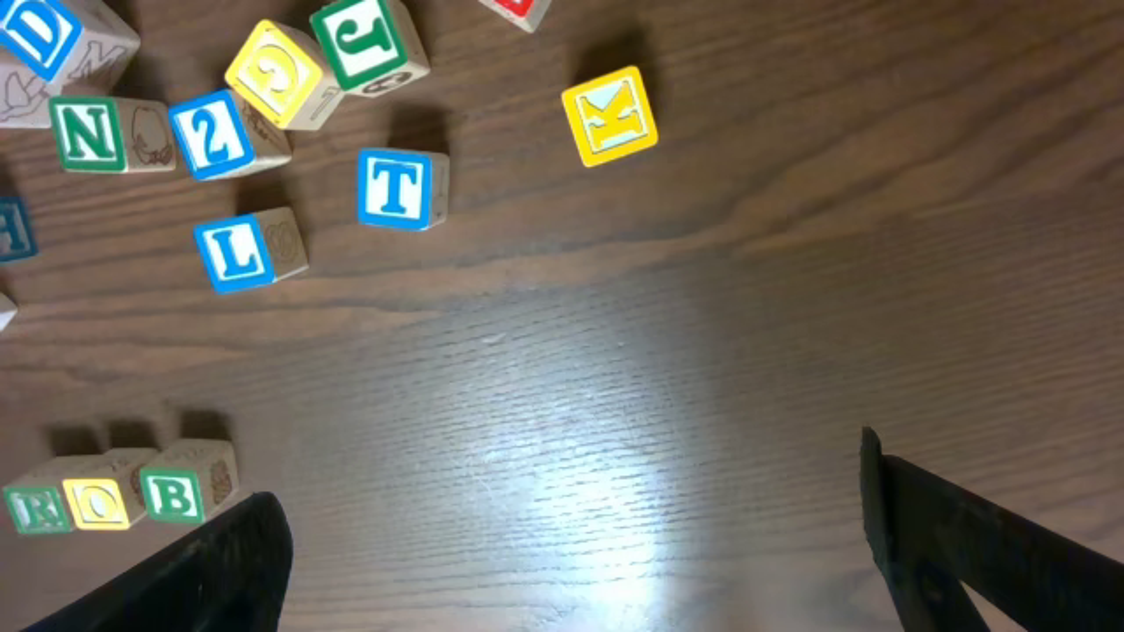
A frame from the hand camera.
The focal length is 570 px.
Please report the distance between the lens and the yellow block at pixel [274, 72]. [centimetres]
Approximately 22.2cm.

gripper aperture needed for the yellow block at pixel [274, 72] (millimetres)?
Approximately 31mm.

